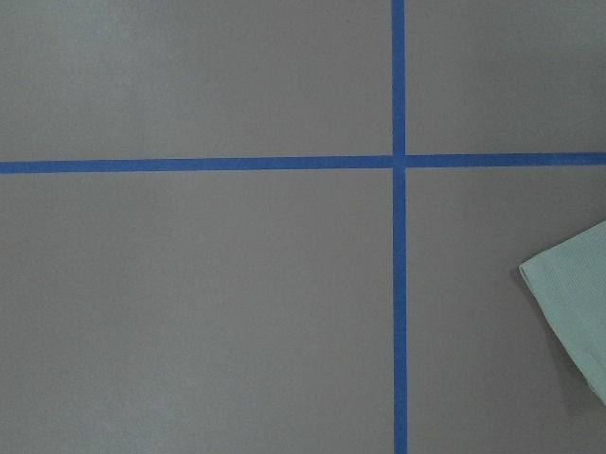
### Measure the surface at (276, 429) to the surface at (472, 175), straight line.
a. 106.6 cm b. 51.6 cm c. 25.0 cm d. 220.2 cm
c

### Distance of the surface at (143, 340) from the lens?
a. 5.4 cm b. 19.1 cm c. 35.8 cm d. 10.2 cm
c

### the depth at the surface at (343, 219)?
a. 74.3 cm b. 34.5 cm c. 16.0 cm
b

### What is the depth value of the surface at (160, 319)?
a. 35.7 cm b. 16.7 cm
a

